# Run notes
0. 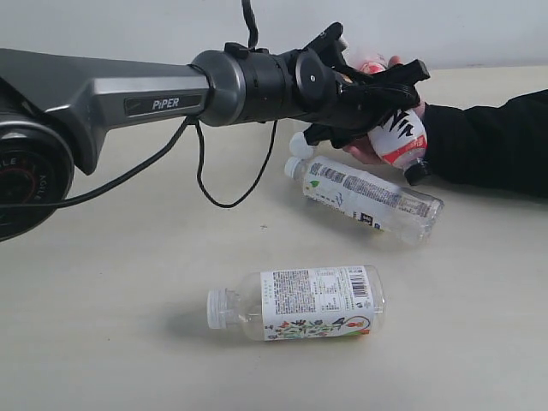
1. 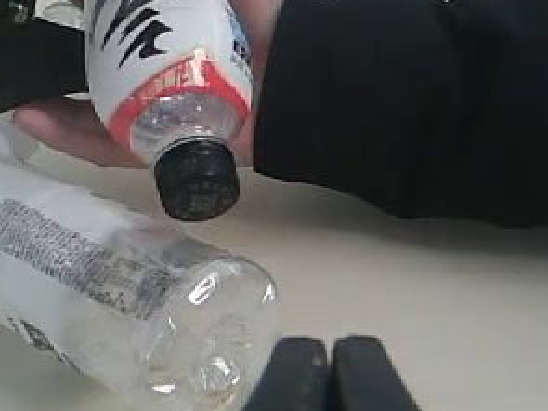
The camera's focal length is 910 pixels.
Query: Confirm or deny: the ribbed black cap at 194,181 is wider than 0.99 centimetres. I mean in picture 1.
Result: yep
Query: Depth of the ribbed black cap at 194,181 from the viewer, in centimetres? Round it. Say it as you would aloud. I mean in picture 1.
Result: twenty-eight centimetres
